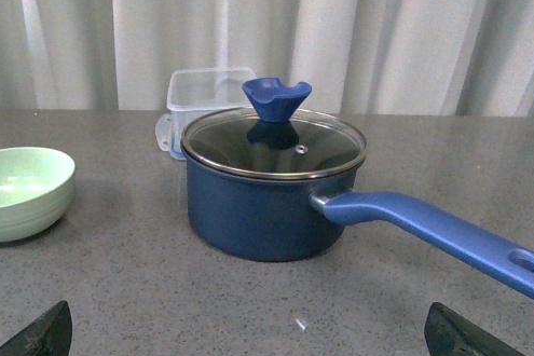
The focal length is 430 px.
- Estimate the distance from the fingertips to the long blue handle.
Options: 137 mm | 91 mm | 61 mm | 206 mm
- 206 mm
